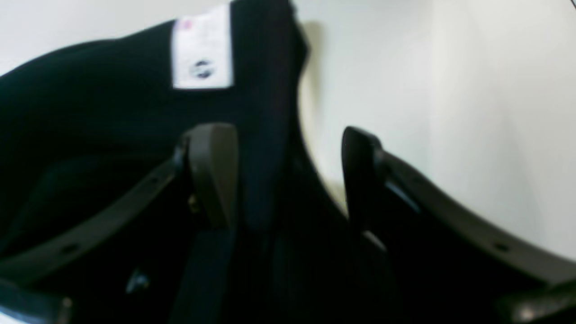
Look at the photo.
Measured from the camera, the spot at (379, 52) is 18.5 centimeters away.
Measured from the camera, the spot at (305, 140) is 15.9 centimeters away.
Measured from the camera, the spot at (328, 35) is 18.6 centimeters away.
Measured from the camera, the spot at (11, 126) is 13.7 centimeters away.
